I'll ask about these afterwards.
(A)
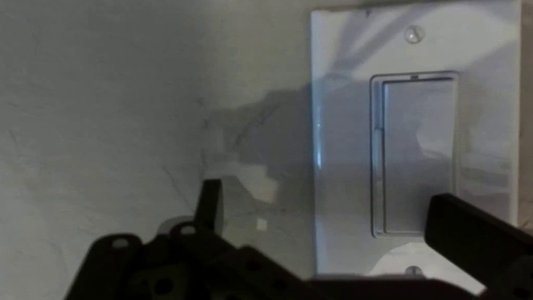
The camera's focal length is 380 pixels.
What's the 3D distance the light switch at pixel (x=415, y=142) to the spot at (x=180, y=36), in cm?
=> 10.9
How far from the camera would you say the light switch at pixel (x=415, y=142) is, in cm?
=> 15.1
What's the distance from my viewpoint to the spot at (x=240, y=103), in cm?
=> 16.7
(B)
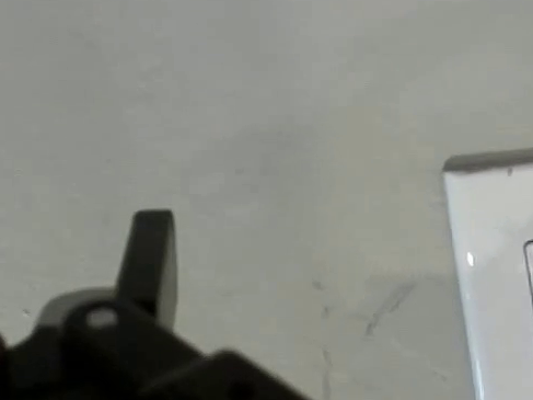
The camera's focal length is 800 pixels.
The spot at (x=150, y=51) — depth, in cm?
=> 31.1
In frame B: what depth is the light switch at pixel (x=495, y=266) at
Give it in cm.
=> 28.0
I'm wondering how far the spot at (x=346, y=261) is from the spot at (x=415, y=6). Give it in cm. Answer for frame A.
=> 10.6
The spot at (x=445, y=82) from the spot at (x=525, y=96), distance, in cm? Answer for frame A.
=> 3.4
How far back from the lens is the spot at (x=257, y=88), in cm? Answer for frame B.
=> 30.5
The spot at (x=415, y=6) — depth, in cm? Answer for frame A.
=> 15.3
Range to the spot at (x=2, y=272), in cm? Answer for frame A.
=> 18.7
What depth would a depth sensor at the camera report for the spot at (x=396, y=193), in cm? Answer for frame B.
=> 29.4
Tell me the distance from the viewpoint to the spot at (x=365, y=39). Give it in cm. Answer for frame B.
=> 30.3
